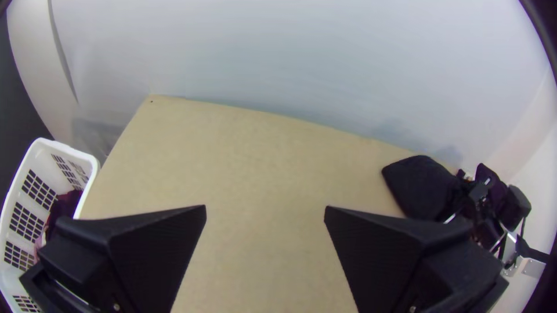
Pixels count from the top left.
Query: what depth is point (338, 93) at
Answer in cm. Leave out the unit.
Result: 44.1
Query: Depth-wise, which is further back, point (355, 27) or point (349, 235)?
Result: point (355, 27)
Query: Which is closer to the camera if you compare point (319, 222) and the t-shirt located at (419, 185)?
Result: point (319, 222)
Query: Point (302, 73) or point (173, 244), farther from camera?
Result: point (302, 73)
